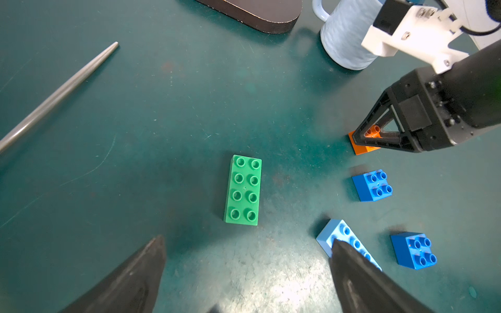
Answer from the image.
[request] If this image were spun half a turn, would the gripper appear left of the pale blue mug?
[reply] No
[request] If the robot pushed the pale blue mug sideways toward the long green brick located at [244, 190], would it push to the right or left, as seen by the camera?
[reply] Left
